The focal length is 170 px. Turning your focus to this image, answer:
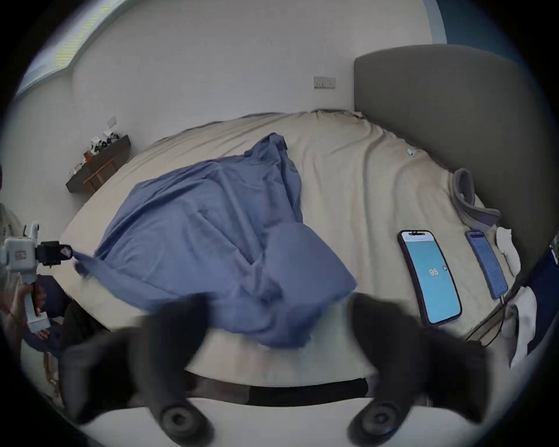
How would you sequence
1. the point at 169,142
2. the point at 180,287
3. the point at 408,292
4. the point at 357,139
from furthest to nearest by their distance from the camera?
the point at 169,142 > the point at 357,139 > the point at 180,287 > the point at 408,292

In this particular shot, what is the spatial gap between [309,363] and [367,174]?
1.307 ft

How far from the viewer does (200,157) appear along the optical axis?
1.847 ft

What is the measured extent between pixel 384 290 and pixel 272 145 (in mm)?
427

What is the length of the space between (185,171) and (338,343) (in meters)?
0.582

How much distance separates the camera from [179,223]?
0.299 metres

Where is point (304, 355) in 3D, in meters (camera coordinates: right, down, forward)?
(0.026, 0.137, 0.136)

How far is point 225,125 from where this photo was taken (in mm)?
1017

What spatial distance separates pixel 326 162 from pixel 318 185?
0.122 metres

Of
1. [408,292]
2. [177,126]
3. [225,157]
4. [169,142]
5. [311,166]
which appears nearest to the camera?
[408,292]

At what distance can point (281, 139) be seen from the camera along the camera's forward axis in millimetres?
450

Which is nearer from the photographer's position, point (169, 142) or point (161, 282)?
point (161, 282)

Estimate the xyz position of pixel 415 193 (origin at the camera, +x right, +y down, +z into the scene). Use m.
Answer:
(0.308, -0.069, 0.290)

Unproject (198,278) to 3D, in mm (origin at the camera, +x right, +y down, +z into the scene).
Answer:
(-118, 79, 214)

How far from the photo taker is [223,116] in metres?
1.166

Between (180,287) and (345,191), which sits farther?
(345,191)

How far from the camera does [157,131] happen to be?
117.4 cm

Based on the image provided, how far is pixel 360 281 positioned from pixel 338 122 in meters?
0.915

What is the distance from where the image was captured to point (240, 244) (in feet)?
0.804

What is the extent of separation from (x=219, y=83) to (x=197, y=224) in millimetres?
1348

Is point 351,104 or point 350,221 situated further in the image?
point 351,104

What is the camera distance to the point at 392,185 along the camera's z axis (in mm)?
317

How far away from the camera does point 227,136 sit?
2.389ft
